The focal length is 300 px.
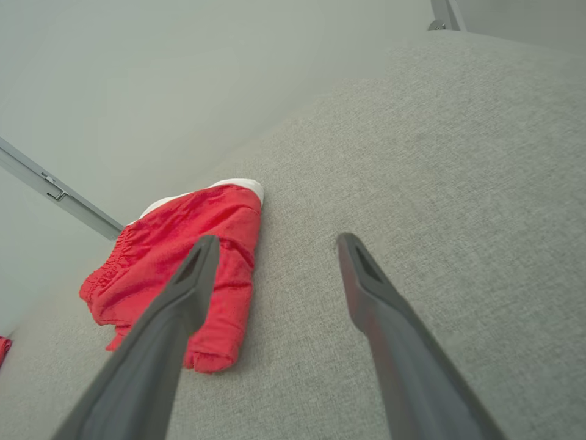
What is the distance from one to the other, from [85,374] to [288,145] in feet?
1.029

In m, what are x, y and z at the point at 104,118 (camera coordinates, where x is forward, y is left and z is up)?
(0.635, 0.424, 0.229)

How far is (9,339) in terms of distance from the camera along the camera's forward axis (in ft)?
1.458

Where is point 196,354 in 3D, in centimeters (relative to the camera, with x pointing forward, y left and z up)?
(18.8, 6.2, -8.6)

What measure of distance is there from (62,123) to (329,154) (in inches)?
26.09

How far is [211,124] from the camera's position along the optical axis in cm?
68.9

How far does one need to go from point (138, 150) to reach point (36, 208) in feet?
1.121

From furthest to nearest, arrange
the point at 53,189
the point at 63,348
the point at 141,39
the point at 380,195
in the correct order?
the point at 53,189 → the point at 141,39 → the point at 63,348 → the point at 380,195

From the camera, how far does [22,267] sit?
2.758ft

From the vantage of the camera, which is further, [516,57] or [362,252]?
[516,57]

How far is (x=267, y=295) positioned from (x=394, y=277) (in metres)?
0.089

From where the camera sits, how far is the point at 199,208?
0.863ft

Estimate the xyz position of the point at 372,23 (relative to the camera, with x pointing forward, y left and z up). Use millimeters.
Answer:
(615, -159, 397)

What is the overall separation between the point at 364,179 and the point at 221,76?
1.683 ft

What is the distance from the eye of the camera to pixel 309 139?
1.079 feet

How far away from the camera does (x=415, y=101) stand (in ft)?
0.911

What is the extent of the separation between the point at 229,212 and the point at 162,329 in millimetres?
186

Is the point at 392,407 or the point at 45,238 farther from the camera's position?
the point at 45,238

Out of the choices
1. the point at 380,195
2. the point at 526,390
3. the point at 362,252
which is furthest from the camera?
the point at 380,195

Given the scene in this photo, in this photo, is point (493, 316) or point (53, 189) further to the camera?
point (53, 189)

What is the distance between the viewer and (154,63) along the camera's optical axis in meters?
0.585

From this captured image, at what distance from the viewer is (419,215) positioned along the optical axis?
0.199 meters

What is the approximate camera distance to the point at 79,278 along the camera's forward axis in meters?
0.432
